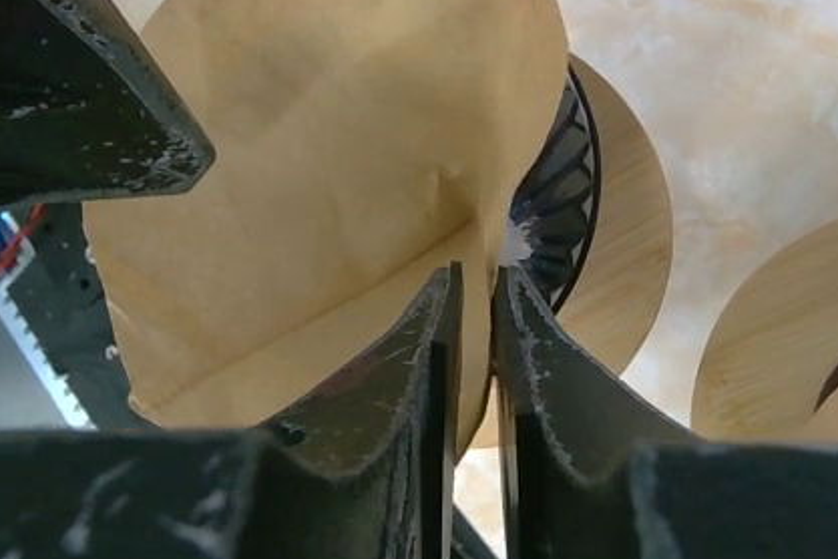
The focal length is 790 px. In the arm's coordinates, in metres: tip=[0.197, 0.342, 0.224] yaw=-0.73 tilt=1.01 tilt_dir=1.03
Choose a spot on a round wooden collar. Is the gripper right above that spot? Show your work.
Round wooden collar: at (640, 254)
Where the gripper would land: (618, 274)
Gap right in the picture ≈ 0.024 m
Gap up in the picture ≈ 0.006 m
Picture right, in the arm's axes = (cos(yaw), sin(yaw)) = (cos(-0.73), sin(-0.73)) = (0.745, -0.667)
Picture up, in the arm's axes = (-sin(yaw), cos(yaw)) = (0.667, 0.745)
Move = gap right · picture right + gap up · picture up = 0.024 · (0.745, -0.667) + 0.006 · (0.667, 0.745) = (0.022, -0.012) m
New position = tip + move = (0.197, 0.342) + (0.022, -0.012) = (0.219, 0.330) m
Distance to move = √(0.022² + (-0.012)²) = 0.025 m
Lined up (within 0.02 m)? 0.025 ≥ 0.02, so no
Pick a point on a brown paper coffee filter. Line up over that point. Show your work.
Brown paper coffee filter: at (340, 111)
Where the gripper would land: (618, 274)
Gap right in the picture ≈ -0.038 m
Gap up in the picture ≈ 0.037 m
Picture right, in the arm's axes = (cos(yaw), sin(yaw)) = (cos(-0.73), sin(-0.73)) = (0.745, -0.667)
Picture up, in the arm's axes = (-sin(yaw), cos(yaw)) = (0.667, 0.745)
Move = gap right · picture right + gap up · picture up = -0.038 · (0.745, -0.667) + 0.037 · (0.667, 0.745) = (-0.004, 0.053) m
New position = tip + move = (0.197, 0.342) + (-0.004, 0.053) = (0.193, 0.395) m
Distance to move = √((-0.004)² + 0.053²) = 0.053 m
Lined up before moving (within 0.02 m)? 0.053 ≥ 0.02, so no
